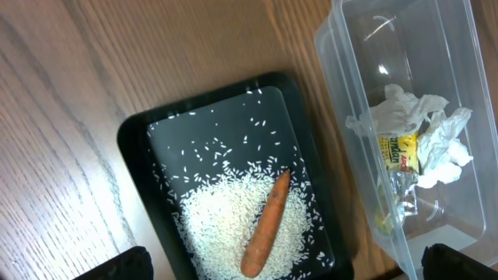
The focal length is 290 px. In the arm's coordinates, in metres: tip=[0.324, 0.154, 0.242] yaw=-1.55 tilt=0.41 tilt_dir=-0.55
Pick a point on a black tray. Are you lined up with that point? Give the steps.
Black tray: at (175, 127)
Spot straight below the gripper: (235, 163)
Error right in the picture ≈ -0.065 m
Error up in the picture ≈ 0.042 m
Picture right, in the arm's axes = (cos(yaw), sin(yaw)) = (cos(-1.55), sin(-1.55)) = (0.021, -1.000)
Picture up, in the arm's axes = (-sin(yaw), cos(yaw)) = (1.000, 0.021)
Move = error right × picture right + error up × picture up = -0.065 × (0.021, -1.000) + 0.042 × (1.000, 0.021) = (0.041, 0.066) m
Goal = tip + move = (0.324, 0.154) + (0.041, 0.066) = (0.365, 0.220) m
Length of the move = √(0.041² + 0.066²) = 0.078 m
Lined up (within 0.02 m)? 0.078 ≥ 0.02, so no
